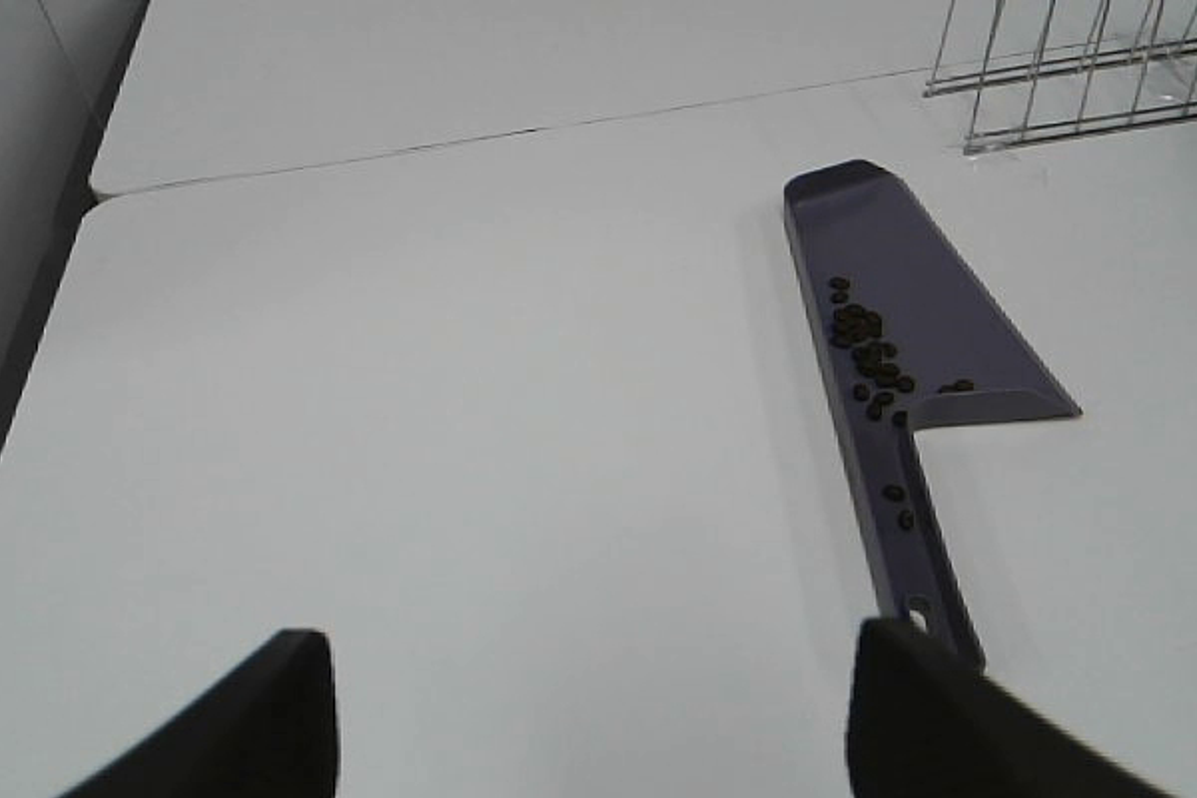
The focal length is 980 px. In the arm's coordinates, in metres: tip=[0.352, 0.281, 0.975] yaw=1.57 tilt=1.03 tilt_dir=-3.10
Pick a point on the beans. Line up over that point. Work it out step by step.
Beans: pixel (868, 350)
Going straight down, the gripper lands: below the picture
Gap right in the picture ≈ 0.127 m
Gap up in the picture ≈ 0.281 m
Picture right, in the arm's axes = (cos(yaw), sin(yaw)) = (cos(1.57), sin(1.57)) = (0.001, 1.000)
Picture up, in the arm's axes = (-sin(yaw), cos(yaw)) = (-1.000, 0.001)
Move = gap right × picture right + gap up × picture up = 0.127 × (0.001, 1.000) + 0.281 × (-1.000, 0.001) = (-0.281, 0.127) m
New position = tip + move = (0.352, 0.281) + (-0.281, 0.127) = (0.071, 0.408) m
Length of the move = √((-0.281)² + 0.127²) = 0.308 m
Lined up already (within 0.02 m)? 0.308 ≥ 0.02, so no
